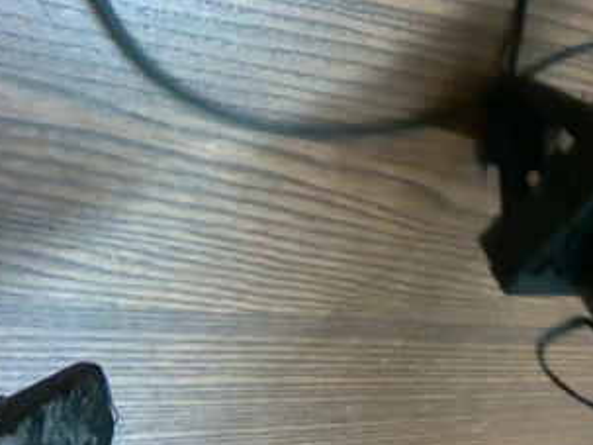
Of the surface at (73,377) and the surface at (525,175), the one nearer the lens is the surface at (73,377).
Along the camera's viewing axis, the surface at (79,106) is 0.22 m out.
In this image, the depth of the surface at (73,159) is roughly 0.22 m.
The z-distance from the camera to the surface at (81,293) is 0.24 m.
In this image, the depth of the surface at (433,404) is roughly 0.34 m.
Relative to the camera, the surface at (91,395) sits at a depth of 0.10 m.
